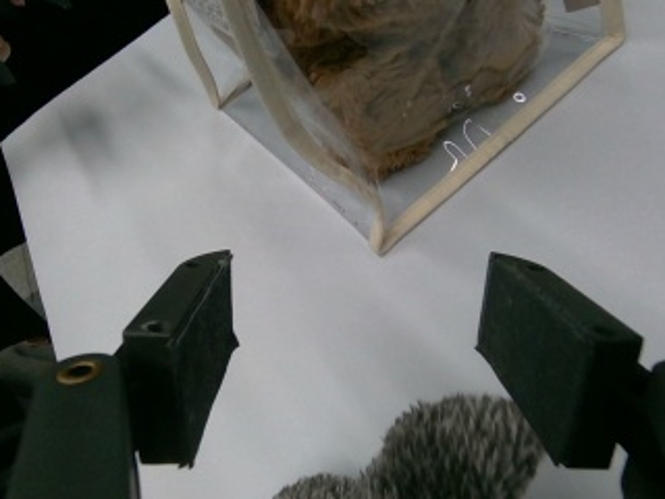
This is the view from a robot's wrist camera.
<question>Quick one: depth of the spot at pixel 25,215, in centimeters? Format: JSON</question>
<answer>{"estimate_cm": 42.3}</answer>
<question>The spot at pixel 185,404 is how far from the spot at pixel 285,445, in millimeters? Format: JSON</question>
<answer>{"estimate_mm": 156}</answer>
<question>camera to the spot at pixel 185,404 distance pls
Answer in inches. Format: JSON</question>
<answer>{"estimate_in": 2.8}</answer>
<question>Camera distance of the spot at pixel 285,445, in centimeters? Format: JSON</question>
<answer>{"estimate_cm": 21.2}</answer>
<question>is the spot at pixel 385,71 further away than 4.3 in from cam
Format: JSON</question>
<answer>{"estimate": true}</answer>
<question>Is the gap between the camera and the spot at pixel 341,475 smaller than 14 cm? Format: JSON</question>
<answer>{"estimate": false}</answer>
